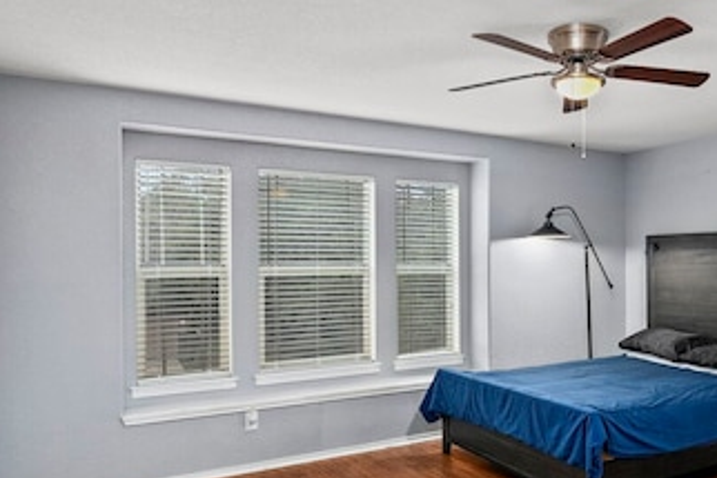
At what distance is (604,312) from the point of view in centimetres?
578

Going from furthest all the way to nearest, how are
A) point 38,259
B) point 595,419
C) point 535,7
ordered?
1. point 38,259
2. point 595,419
3. point 535,7

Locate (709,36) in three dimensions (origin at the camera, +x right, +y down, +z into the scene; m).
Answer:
(1.69, -0.98, 2.80)

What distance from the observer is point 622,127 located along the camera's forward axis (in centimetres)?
476

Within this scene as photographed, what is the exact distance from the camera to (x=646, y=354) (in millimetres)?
4978

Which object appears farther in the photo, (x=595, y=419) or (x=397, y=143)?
(x=397, y=143)

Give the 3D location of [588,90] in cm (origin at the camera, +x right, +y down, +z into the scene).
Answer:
(111, -72, 290)

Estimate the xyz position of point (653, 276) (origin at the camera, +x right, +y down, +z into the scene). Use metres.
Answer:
(2.75, 0.35, 5.45)

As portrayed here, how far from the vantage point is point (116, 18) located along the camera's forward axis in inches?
124

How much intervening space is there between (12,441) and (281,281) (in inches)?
70.9

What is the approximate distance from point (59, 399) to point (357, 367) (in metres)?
1.92

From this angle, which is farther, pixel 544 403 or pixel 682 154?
pixel 682 154

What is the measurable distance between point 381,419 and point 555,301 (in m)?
1.92

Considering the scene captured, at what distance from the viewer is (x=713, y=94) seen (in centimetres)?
373

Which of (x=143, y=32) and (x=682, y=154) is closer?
(x=143, y=32)

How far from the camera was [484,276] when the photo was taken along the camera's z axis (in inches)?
208

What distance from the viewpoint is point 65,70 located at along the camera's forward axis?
13.1ft

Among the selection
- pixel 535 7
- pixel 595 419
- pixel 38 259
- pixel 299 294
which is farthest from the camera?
pixel 299 294

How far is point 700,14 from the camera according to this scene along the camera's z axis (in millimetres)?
2559

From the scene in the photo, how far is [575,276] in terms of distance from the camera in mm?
5646

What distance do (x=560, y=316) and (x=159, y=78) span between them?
3.72 m

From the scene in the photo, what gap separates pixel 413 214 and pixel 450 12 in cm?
265

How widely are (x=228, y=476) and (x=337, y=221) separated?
197 cm
